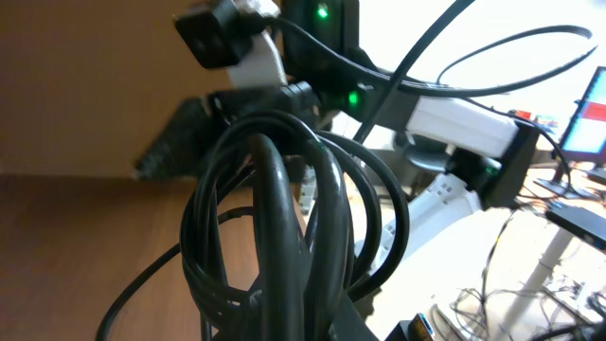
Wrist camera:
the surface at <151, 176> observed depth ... 21.3 cm
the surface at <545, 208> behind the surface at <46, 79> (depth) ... 40.4 cm
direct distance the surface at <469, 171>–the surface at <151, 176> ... 42.0 cm
